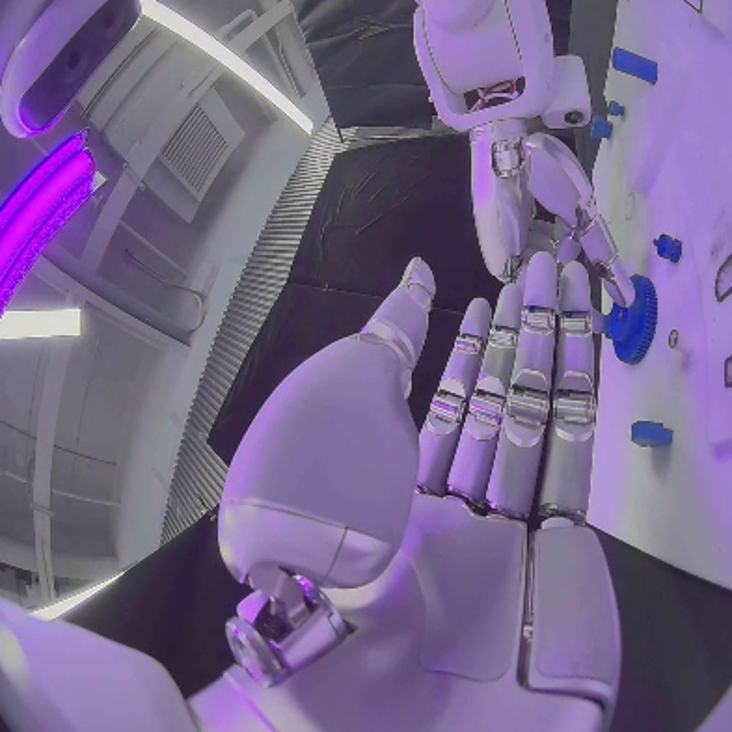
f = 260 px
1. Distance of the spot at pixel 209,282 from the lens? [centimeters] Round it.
156 centimeters
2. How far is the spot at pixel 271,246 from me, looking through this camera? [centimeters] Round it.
141 centimeters
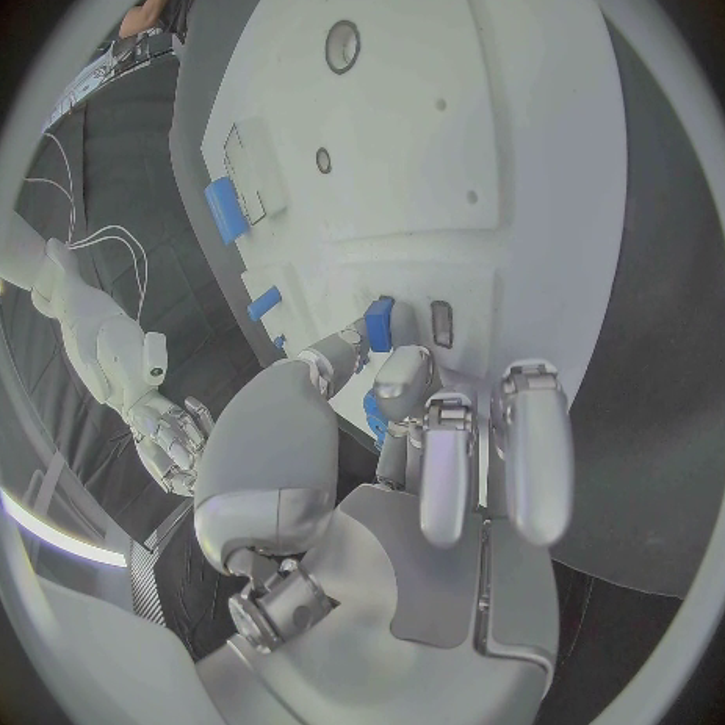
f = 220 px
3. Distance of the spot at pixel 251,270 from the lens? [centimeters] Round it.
27 centimeters
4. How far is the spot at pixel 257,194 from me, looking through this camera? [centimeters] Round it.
14 centimeters
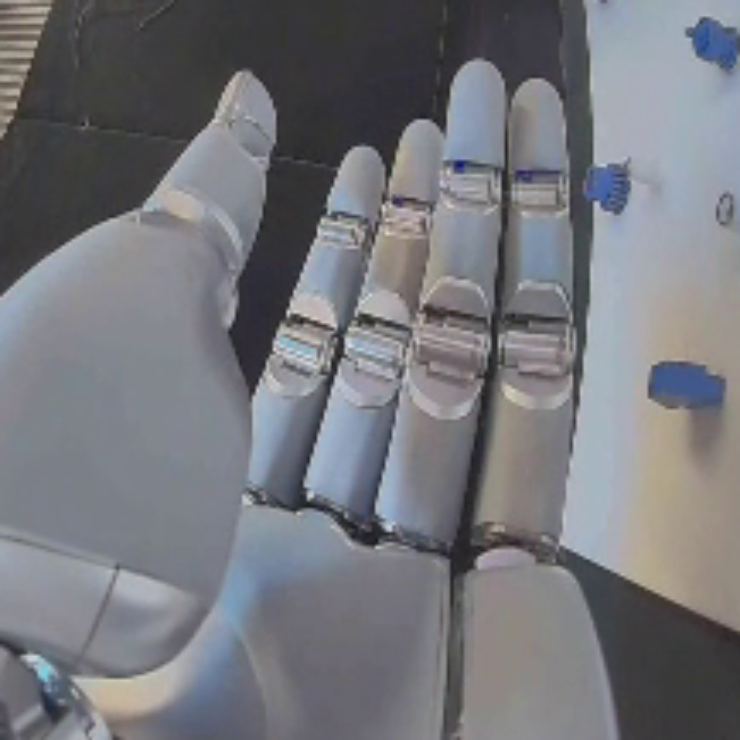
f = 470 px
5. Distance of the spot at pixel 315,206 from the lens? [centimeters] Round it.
73 centimeters
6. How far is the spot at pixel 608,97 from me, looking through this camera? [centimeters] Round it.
27 centimeters
